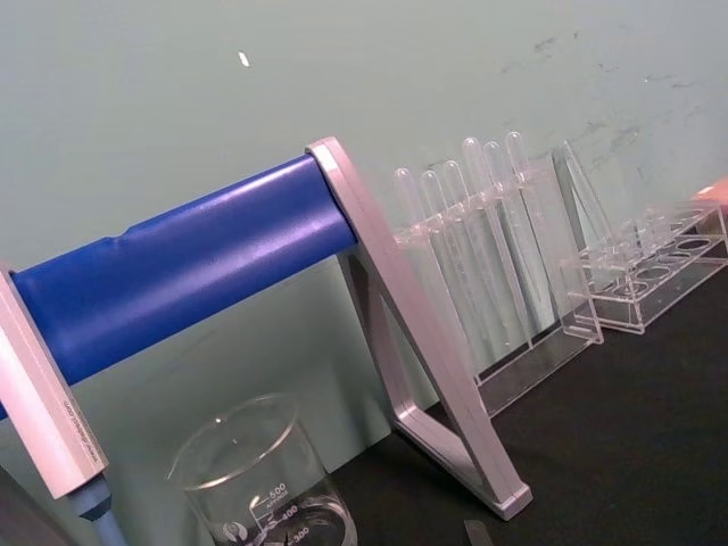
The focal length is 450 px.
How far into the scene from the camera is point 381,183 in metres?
0.470

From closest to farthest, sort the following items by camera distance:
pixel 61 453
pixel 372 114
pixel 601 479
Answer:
pixel 61 453 < pixel 601 479 < pixel 372 114

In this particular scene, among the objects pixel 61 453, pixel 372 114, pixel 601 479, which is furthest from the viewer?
pixel 372 114

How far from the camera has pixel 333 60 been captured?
43.2 cm

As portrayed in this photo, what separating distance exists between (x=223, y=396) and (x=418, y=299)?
223 millimetres

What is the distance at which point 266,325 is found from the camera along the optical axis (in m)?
0.425

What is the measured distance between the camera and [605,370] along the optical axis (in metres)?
0.424

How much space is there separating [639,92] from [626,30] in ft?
0.272

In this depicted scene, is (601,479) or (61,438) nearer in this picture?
(61,438)

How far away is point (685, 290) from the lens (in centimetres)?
49.2

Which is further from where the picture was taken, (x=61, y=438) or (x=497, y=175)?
(x=497, y=175)

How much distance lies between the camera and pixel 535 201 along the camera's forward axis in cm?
47.4

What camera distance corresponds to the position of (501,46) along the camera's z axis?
511 millimetres

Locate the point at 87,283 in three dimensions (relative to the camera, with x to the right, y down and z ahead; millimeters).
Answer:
(-155, 10, 247)

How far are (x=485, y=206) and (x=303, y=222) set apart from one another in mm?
223

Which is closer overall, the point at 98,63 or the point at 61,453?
the point at 61,453

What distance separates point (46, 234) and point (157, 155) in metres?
0.110

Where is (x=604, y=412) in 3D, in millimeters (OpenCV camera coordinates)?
(205, 125, 381)

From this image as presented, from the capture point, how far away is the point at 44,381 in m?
0.220

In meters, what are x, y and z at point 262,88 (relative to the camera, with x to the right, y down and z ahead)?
(-0.095, -0.164, 0.410)

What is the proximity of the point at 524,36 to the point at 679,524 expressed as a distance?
495 mm

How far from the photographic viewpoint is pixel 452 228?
1.513 ft

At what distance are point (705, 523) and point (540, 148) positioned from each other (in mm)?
404
